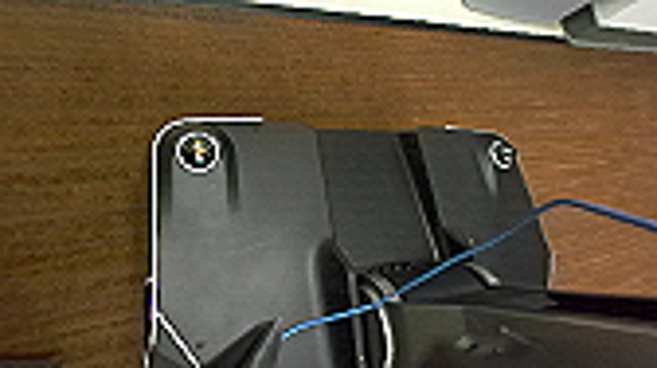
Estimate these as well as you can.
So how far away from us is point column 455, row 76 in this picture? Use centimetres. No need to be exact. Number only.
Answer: 100
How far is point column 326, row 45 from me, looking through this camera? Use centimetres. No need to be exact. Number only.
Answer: 88
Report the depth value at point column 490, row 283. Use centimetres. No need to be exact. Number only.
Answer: 45
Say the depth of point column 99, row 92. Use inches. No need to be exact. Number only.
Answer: 28
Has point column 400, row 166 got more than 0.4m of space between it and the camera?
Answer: Yep
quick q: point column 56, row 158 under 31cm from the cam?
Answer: Nope
